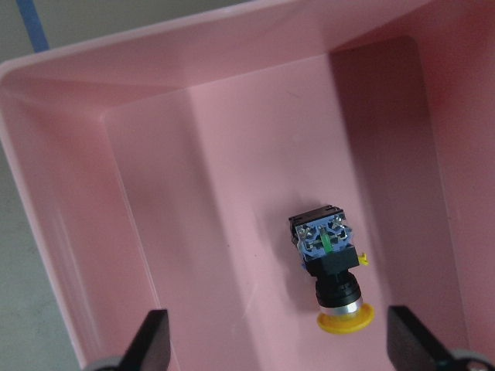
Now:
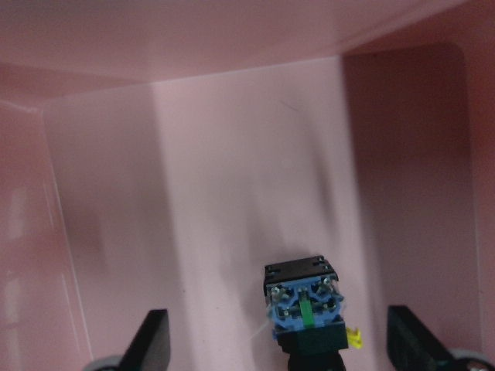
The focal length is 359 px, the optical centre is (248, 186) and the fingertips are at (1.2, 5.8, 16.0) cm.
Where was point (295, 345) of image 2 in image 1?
[321, 267]
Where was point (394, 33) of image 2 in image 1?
[366, 33]
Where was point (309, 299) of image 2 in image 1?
[327, 233]
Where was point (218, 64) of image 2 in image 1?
[240, 69]
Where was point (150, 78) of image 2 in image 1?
[186, 84]
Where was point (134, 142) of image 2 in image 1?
[179, 135]
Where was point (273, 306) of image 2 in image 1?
[301, 242]
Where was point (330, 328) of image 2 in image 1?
[345, 252]
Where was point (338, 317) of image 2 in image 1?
[349, 244]
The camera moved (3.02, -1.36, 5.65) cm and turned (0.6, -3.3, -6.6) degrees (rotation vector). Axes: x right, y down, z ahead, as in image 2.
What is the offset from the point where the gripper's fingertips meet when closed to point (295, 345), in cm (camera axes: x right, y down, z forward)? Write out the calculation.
In image 1: (321, 267)
Lens distortion: small
Corrected for the turn = (321, 267) rotated by (-0.6, 3.3, 6.6) degrees = (333, 281)
Disparity in y = 281 - 345 = -64 px
Pixels from centre = 281 - 186 = 95 px
Depth = (focal length * move down - pixels from centre * move ahead) / disparity = (359 * (-1.36) - 95 * 5.65) / (-64) = (-488.24 - 536.75) / (-64) = -1024.99 / (-64) = 16.0 cm
Right of the camera = (x - centre x) * depth / focal length = (295 - 248) * 16.0 / 359 = 2.1 cm
Down from the camera = (y - centre y) * depth / focal length = (345 - 186) * 16.0 / 359 = 7.1 cm
From the fingertips = (right, down, depth) - fingertips = (2.1, 7.1, 16.0) - (1.2, 5.8, 16.0) = (0.9, 1.3, 0.0) cm
Is that point where the fingertips would close? maybe
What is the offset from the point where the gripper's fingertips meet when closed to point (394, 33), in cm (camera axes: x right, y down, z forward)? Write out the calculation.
In image 1: (366, 33)
Lens distortion: small
Corrected for the turn = (366, 33) rotated by (-0.6, 3.3, 6.6) degrees = (406, 50)
Disparity in y = 50 - 33 = 17 px
Pixels from centre = 50 - 186 = -136 px
Depth = (focal length * move down - pixels from centre * move ahead) / disparity = (359 * (-1.36) - (-136) * 5.65) / 17 = (-488.24 - (-768.4)) / 17 = 280.16 / 17 = 16.5 cm
Right of the camera = (x - centre x) * depth / focal length = (394 - 248) * 16.5 / 359 = 6.7 cm
Down from the camera = (y - centre y) * depth / focal length = (33 - 186) * 16.5 / 359 = -7.0 cm
From the fingertips = (right, down, depth) - fingertips = (6.7, -7.0, 16.5) - (1.2, 5.8, 16.0) = (5.5, -12.8, 0.5) cm
Is that point where the fingertips would close? no
